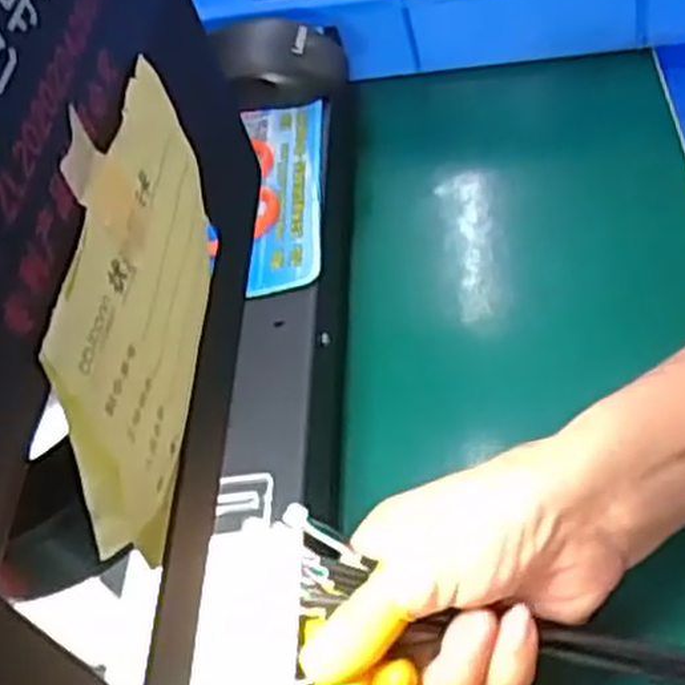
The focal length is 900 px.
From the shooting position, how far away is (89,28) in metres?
0.15

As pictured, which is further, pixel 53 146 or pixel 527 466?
pixel 527 466

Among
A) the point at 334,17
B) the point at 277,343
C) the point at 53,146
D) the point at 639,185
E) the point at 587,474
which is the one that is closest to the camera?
the point at 53,146

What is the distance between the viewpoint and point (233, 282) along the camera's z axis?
0.22m

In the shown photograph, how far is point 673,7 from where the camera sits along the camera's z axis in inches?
20.08

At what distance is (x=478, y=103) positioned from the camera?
0.58 metres

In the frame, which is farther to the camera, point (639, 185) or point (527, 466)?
point (639, 185)

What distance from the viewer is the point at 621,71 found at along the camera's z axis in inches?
21.81

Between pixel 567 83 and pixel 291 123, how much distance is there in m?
0.20

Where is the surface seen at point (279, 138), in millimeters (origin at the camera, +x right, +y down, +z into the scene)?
(-33, -110, 483)

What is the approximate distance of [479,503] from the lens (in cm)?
30.7

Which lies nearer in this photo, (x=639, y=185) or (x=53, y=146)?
(x=53, y=146)

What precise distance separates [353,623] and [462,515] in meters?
0.05

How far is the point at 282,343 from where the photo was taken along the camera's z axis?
0.41m

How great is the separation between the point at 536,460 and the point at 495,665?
0.219 feet

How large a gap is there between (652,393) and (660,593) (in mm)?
91

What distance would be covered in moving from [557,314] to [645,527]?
0.36 m

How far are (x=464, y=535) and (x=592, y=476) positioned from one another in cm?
4.8

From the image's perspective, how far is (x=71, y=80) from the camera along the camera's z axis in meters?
0.14

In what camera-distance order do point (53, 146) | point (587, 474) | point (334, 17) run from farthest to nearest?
1. point (334, 17)
2. point (587, 474)
3. point (53, 146)

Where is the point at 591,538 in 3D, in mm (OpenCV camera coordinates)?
(84, 65, 308)

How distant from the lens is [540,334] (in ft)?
2.17

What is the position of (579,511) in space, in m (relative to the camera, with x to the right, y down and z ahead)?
(0.080, 0.056, 0.306)
